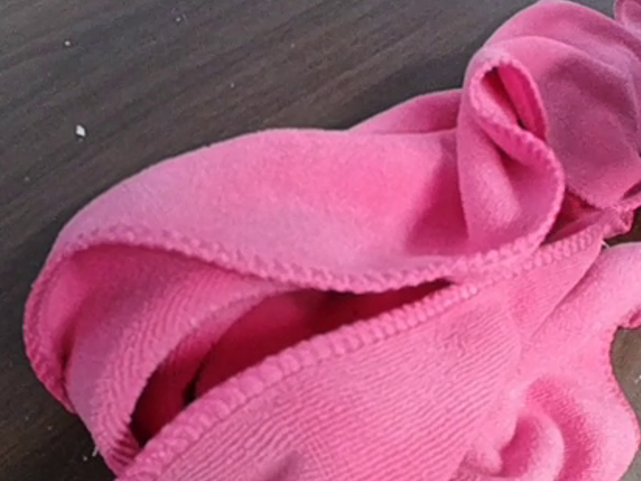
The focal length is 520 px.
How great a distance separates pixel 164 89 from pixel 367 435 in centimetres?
15.3

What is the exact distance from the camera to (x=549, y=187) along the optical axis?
0.144 m

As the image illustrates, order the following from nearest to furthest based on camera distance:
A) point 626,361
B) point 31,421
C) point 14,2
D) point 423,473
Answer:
point 423,473, point 31,421, point 626,361, point 14,2

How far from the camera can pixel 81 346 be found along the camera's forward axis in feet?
0.352

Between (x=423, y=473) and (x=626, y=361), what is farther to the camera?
(x=626, y=361)

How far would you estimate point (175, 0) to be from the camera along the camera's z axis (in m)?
0.219

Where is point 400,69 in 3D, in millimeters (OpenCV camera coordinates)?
(35, -74, 217)

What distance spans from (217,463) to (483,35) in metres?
0.236

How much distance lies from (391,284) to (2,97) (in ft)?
0.557

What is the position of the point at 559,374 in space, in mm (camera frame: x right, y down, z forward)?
(76, 41, 150)

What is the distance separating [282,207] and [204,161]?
0.85 inches

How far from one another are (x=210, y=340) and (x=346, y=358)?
3.1cm

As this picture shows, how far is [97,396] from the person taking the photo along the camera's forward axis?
96mm

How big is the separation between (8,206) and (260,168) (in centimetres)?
9.7

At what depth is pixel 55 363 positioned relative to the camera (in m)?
0.114

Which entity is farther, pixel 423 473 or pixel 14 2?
pixel 14 2

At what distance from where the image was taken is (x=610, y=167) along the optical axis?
191mm

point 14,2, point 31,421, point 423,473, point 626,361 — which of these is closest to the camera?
point 423,473

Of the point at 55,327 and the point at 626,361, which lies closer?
the point at 55,327

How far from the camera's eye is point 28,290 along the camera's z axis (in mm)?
143

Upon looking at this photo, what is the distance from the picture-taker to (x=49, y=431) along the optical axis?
0.125m

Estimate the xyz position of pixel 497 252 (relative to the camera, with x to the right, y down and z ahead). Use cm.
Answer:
(4.4, 0.3, 12.7)

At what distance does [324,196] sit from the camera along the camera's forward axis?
126mm
